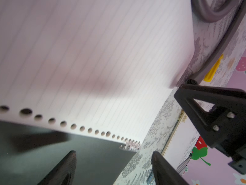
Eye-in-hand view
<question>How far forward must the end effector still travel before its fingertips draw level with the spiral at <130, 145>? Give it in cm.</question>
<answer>5.7</answer>
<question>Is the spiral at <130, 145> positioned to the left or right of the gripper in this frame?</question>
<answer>right</answer>
